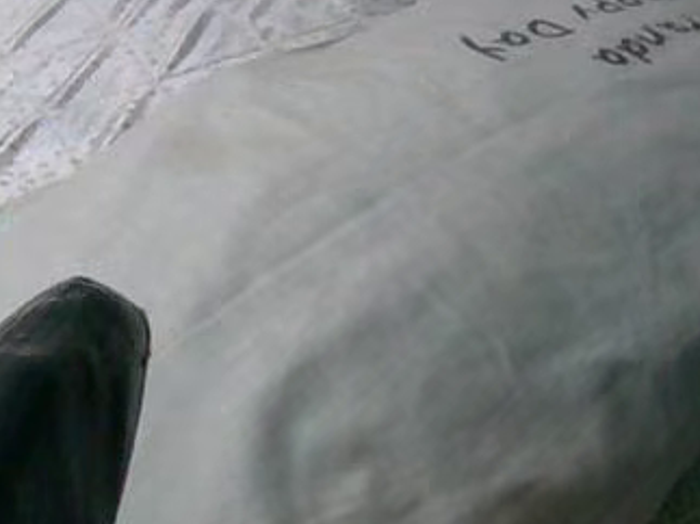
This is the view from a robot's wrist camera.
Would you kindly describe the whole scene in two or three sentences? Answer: A pale grey-white surface that looks like fabric fills most of the view, with a faint crease running across it and darker shading towards the lower right. Dark handwritten words, including "Day", appear upside down near the top right, and a white patterned material lies at the top left. The rounded tip of a dark gripper finger comes in from the lower left.
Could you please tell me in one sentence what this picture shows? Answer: It shows a close view of a pale, cloth-like surface with upside-down dark handwriting at the top right, a white patterned material at the top left, and a dark gripper finger at the left edge.
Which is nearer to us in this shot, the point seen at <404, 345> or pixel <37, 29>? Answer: point seen at <404, 345>
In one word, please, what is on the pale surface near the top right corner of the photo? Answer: Writing
